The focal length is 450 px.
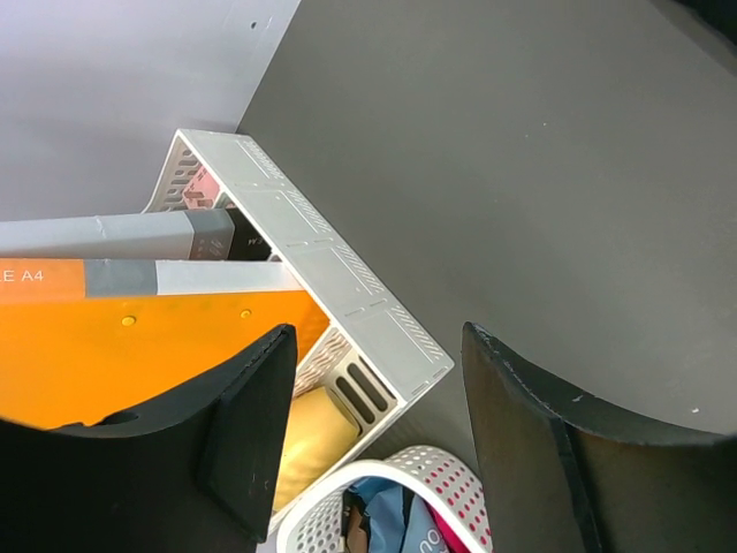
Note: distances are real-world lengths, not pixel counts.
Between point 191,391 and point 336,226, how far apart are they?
36.2cm

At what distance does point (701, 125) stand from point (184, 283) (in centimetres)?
35.2

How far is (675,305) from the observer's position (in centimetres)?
30.1

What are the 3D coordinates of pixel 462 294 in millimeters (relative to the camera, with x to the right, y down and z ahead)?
(75, 15, 385)

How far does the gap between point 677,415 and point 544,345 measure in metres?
0.099

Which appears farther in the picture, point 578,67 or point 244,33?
point 244,33

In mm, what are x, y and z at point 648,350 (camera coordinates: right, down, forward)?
(194, 52, 314)

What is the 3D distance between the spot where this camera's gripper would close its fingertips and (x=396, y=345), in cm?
22.5

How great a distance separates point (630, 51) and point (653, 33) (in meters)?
0.015

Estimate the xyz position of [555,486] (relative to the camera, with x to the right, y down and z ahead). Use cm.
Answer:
(2.8, 3.2, 6.9)

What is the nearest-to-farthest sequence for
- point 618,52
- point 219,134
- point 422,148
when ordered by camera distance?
point 618,52 → point 422,148 → point 219,134

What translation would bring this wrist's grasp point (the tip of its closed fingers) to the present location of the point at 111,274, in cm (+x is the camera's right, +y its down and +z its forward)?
(-16.6, -2.1, 13.0)

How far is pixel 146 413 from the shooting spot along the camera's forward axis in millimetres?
78

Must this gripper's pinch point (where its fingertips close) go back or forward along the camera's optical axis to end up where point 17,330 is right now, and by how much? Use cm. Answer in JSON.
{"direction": "forward", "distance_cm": 10.3}

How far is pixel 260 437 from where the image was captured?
0.107 meters

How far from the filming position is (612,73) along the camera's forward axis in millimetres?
298

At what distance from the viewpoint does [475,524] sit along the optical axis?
0.341 m

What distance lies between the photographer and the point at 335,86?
41.9 centimetres

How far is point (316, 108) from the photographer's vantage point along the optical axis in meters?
0.436

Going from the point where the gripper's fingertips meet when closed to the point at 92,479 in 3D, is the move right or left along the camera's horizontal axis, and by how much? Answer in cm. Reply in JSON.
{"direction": "left", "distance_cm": 3.3}

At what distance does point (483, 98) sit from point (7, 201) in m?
0.414

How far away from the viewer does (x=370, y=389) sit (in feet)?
1.486

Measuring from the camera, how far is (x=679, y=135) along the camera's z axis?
0.284 meters

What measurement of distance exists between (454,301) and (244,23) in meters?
0.315

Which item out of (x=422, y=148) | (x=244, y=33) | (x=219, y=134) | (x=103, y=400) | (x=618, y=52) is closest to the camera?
(x=618, y=52)

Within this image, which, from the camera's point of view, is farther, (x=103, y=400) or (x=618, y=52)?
(x=103, y=400)

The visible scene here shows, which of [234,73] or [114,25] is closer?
[114,25]
